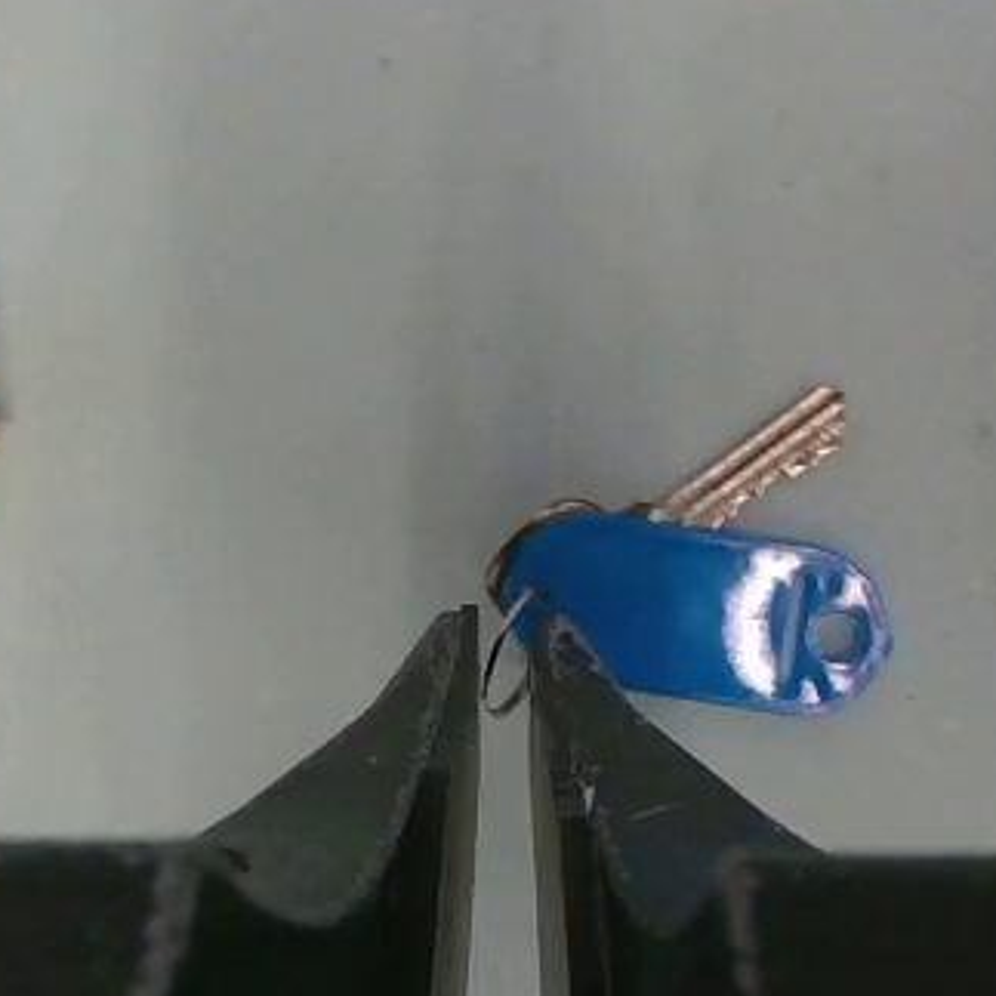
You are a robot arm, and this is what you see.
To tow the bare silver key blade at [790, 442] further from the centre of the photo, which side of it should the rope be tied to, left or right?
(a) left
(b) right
(b)
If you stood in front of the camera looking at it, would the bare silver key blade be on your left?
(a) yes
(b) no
(a)
